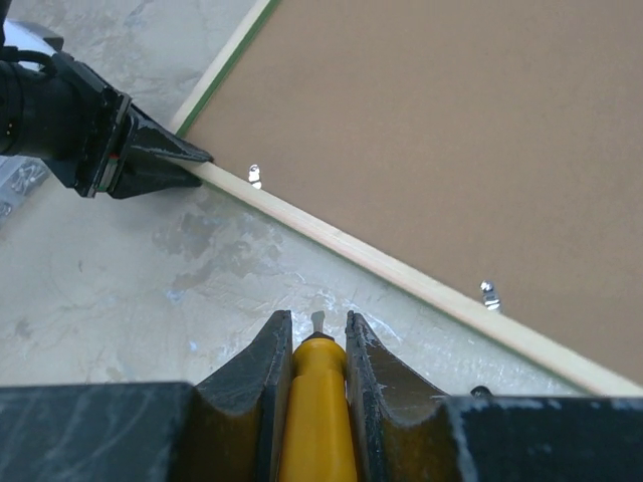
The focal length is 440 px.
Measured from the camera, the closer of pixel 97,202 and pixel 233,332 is pixel 233,332.
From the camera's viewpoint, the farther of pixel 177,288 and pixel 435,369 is pixel 177,288.
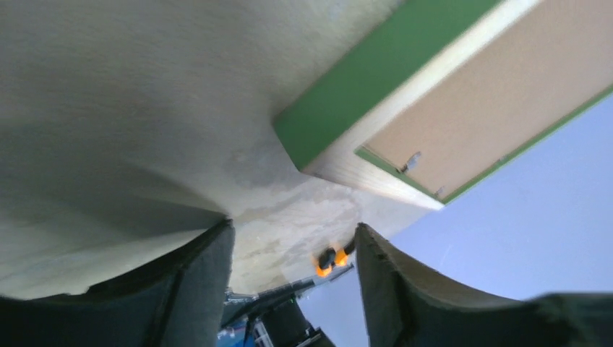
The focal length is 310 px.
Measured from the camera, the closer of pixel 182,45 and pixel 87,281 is pixel 182,45.
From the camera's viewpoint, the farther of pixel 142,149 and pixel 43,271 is pixel 43,271.
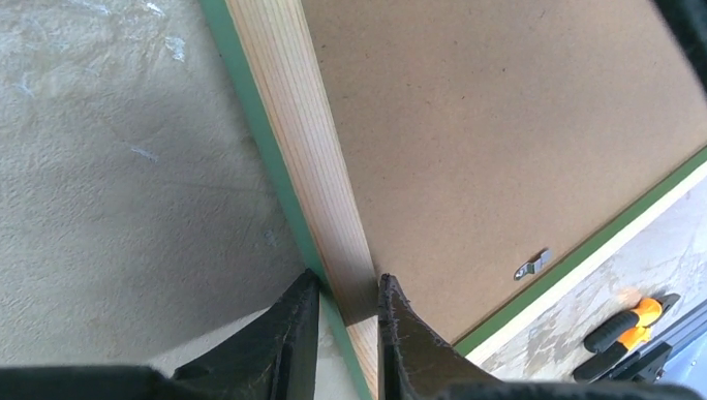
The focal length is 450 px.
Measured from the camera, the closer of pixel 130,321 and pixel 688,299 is pixel 130,321.
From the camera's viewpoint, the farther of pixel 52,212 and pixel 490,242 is pixel 490,242.
